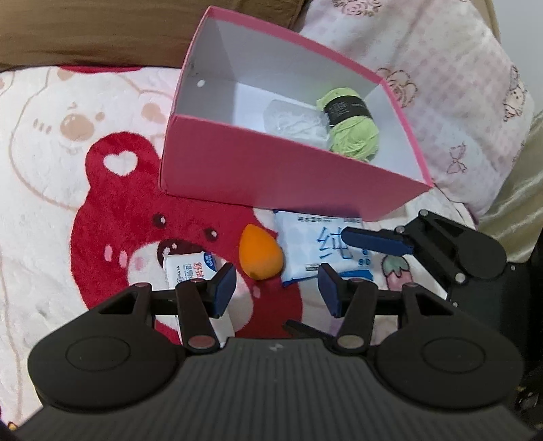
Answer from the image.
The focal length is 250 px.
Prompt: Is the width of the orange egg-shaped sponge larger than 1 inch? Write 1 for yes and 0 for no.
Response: 1

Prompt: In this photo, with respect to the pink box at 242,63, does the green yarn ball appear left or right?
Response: Right

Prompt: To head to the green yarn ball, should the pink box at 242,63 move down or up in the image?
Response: Down

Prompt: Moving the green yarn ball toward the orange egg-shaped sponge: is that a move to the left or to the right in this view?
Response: Left

